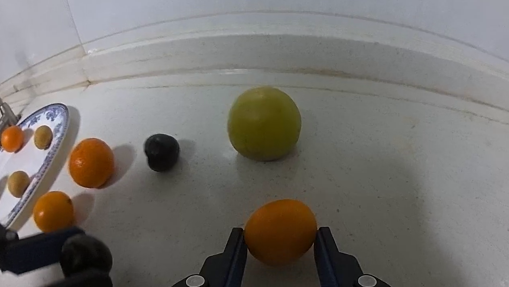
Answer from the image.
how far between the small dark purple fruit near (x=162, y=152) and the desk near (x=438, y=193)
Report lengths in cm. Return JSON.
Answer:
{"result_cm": 19.3}
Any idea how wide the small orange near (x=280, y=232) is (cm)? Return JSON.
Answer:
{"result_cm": 3.4}
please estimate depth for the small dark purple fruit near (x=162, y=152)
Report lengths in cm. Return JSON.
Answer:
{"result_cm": 15.5}
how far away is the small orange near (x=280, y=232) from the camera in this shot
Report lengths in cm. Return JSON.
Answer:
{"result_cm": 10.3}
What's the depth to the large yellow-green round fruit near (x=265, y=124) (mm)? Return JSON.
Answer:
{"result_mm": 146}
